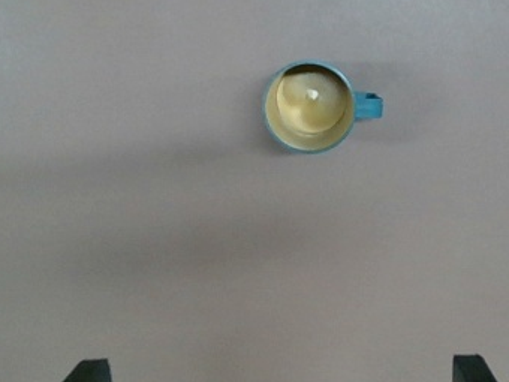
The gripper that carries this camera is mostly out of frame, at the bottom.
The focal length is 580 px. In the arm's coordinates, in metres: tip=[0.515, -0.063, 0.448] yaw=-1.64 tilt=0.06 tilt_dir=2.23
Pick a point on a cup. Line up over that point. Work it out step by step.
Cup: pixel (312, 108)
Going straight down, the gripper lands at: (324, 151)
Error right in the picture ≈ -0.013 m
Error up in the picture ≈ 0.041 m
Picture right, in the arm's axes = (cos(yaw), sin(yaw)) = (cos(-1.64), sin(-1.64)) = (-0.069, -0.998)
Picture up, in the arm's axes = (-sin(yaw), cos(yaw)) = (0.998, -0.069)
Move = error right * picture right + error up * picture up = -0.013 * (-0.069, -0.998) + 0.041 * (0.998, -0.069) = (0.042, 0.010) m
New position = tip + move = (0.515, -0.063) + (0.042, 0.010) = (0.557, -0.053) m
Distance to move = sqrt(0.042^2 + 0.010^2) = 0.043 m
Lined up already (within 0.02 m)? 0.043 >= 0.02, so no
